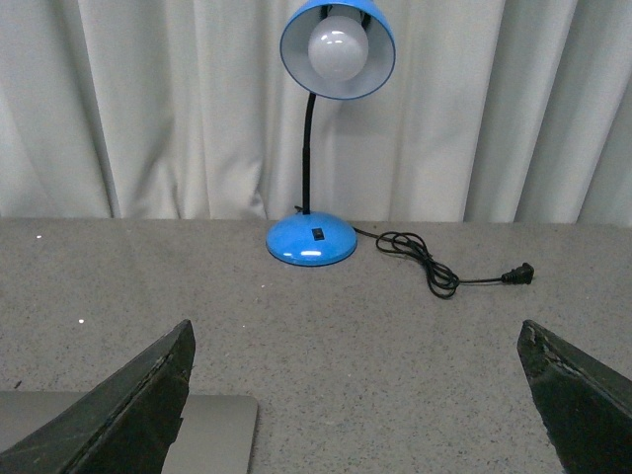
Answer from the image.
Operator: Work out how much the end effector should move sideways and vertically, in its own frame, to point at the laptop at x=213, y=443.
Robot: 9.3 cm left, 23.6 cm down.
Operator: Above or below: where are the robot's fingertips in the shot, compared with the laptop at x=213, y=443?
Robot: Above.
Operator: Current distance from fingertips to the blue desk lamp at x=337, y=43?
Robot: 33.9 cm.
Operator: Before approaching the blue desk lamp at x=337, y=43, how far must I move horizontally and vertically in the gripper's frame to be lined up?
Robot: 1.0 cm right, 4.7 cm up.
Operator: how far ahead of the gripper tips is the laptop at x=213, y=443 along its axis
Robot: 11.9 cm.
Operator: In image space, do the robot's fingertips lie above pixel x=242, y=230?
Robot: No.
